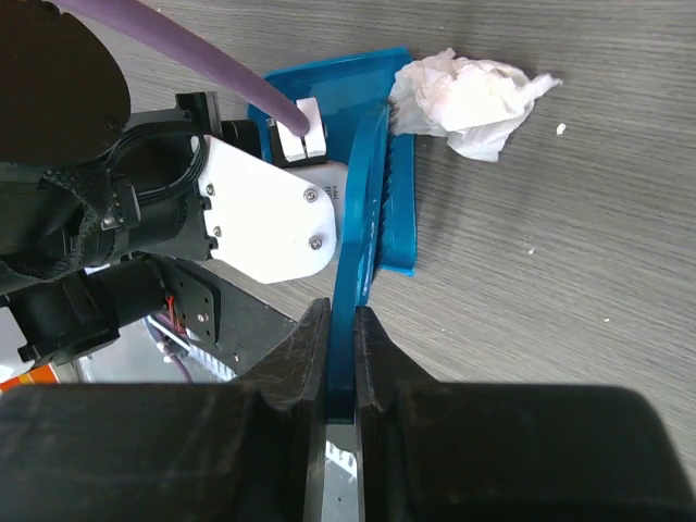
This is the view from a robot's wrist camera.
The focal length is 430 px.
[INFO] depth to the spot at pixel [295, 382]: 80 mm
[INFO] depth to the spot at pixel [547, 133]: 197 mm
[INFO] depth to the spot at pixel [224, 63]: 101 mm
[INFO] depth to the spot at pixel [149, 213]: 190 mm
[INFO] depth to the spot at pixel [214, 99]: 194 mm
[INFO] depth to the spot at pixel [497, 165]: 216 mm
